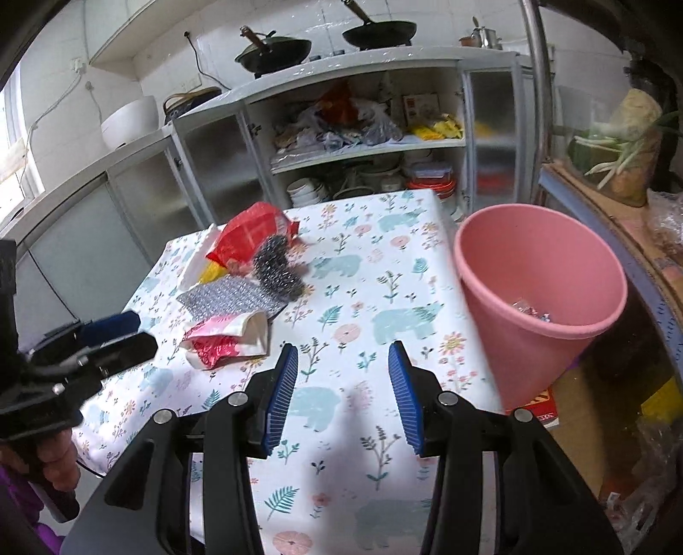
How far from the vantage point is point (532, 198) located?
0.423 metres

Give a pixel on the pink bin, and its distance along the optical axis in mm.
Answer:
(542, 295), 339 mm

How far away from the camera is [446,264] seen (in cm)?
25.4

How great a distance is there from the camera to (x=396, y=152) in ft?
4.110

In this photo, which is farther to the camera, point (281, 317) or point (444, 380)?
point (281, 317)

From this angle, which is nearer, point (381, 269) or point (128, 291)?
point (381, 269)

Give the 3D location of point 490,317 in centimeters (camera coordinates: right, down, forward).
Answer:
(13.6, 3.4, 21.3)

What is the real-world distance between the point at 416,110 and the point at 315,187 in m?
0.630

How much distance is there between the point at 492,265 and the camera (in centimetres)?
33.7

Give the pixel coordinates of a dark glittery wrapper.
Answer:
(278, 265)

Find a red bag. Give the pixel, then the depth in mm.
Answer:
(246, 233), 317 mm

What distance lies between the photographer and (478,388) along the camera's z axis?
0.153 metres

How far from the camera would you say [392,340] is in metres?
0.213

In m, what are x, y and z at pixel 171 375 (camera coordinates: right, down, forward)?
(-0.184, 0.102, 0.225)

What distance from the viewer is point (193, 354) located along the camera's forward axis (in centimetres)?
21.7

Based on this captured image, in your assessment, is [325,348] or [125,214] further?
[125,214]

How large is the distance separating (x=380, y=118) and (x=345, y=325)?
957 mm

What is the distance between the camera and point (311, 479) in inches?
5.36

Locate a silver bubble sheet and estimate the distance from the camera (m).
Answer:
[231,299], 0.286 m

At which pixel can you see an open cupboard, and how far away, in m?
(363, 141), 0.950 m

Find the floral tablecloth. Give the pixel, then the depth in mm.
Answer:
(363, 299), 257 mm

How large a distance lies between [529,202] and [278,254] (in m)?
0.513

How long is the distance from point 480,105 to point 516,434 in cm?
85.9
